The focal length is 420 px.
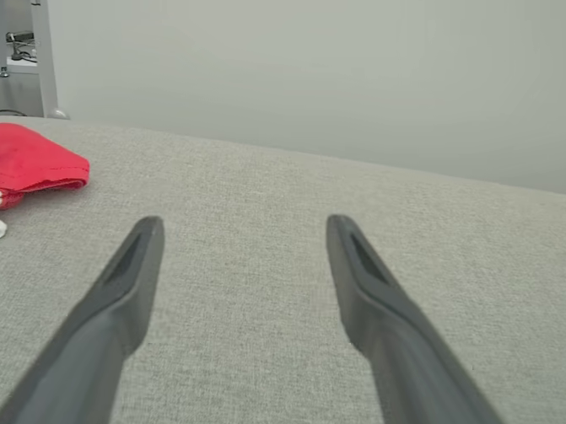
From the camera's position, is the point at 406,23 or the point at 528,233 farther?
the point at 406,23

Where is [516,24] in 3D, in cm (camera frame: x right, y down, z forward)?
(33.2, -26.9, 61.9)

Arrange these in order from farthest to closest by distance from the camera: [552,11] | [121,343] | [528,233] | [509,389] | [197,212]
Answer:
[552,11] → [528,233] → [197,212] → [509,389] → [121,343]

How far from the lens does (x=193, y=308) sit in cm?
25.5

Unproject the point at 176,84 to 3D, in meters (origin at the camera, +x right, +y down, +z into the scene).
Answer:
(-0.180, -0.218, 0.679)

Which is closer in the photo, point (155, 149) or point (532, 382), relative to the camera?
point (532, 382)

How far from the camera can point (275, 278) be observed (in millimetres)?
290

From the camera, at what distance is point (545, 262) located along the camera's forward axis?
1.228 feet

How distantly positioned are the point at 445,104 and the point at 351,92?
0.494ft

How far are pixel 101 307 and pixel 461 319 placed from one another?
0.274 metres

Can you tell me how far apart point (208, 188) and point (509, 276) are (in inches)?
9.99

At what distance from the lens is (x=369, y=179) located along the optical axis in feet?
1.481

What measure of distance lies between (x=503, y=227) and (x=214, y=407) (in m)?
0.326

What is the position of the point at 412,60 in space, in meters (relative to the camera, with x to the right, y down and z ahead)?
(0.196, -0.233, 0.652)

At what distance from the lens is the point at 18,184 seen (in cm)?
27.9

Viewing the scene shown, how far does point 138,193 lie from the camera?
34.0 cm

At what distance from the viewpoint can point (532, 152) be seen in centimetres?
73.5

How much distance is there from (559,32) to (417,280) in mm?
526

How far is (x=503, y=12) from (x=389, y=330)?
68.1 cm

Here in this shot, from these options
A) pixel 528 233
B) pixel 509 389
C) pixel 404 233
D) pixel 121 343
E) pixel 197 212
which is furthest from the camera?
pixel 528 233

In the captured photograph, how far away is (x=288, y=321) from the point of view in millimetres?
262

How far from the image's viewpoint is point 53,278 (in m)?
0.250

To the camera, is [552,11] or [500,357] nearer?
[500,357]
